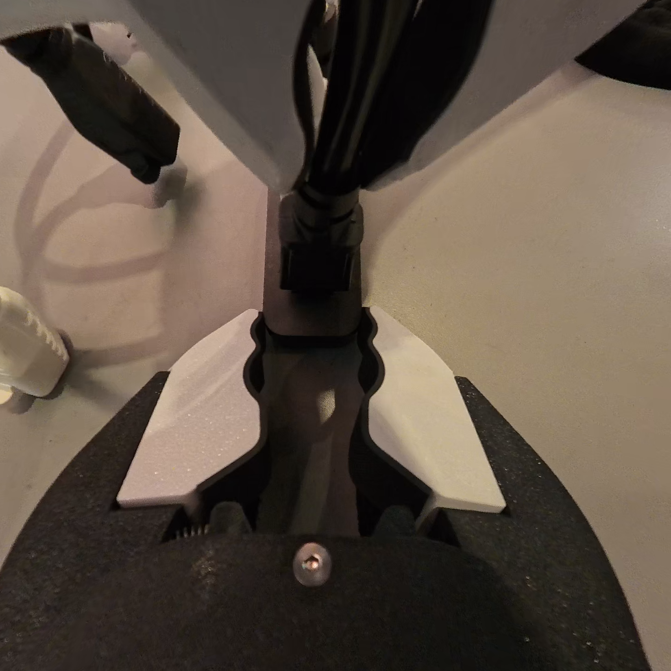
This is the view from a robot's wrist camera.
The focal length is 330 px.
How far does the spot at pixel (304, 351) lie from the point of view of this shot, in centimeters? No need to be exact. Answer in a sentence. The spot at pixel (304, 351) appears at a camera distance of 14cm.
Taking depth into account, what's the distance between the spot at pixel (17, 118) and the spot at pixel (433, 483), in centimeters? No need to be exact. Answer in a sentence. From the spot at pixel (17, 118) to the spot at pixel (433, 483) it is 26cm.
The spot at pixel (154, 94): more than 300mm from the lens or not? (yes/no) No
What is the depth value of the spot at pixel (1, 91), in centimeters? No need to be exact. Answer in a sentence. In this image, the depth of the spot at pixel (1, 91) is roughly 17cm.
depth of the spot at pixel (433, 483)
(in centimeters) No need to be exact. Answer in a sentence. The camera sees the spot at pixel (433, 483) at a depth of 7cm.
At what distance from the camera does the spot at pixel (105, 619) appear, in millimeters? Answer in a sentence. The camera is separated from the spot at pixel (105, 619) by 42mm.
